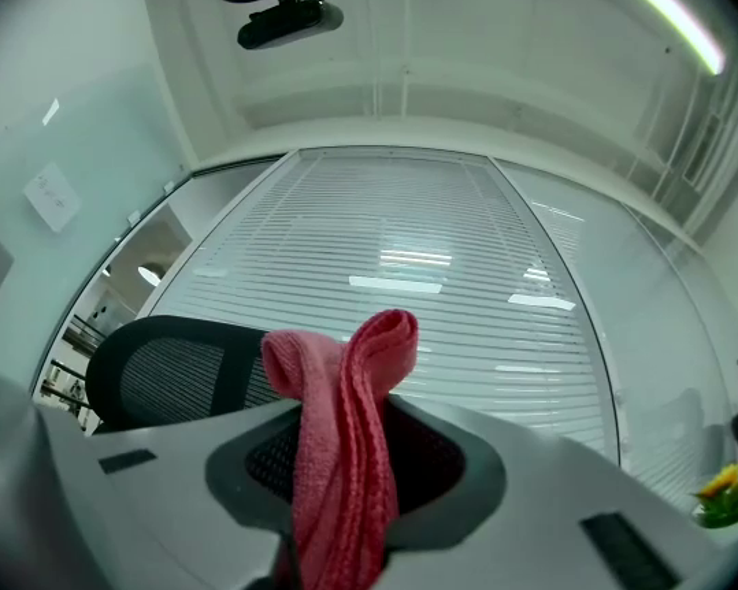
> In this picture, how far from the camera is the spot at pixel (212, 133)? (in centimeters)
Around 135.2 cm.
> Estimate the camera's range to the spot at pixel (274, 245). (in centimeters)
Depth: 56.6 cm.
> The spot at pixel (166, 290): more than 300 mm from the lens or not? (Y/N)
Y
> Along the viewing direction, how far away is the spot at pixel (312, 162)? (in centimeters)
That's 101.3 cm.
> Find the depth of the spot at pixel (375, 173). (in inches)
Approximately 34.2 in.
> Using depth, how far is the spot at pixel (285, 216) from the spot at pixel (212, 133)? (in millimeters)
1866 mm
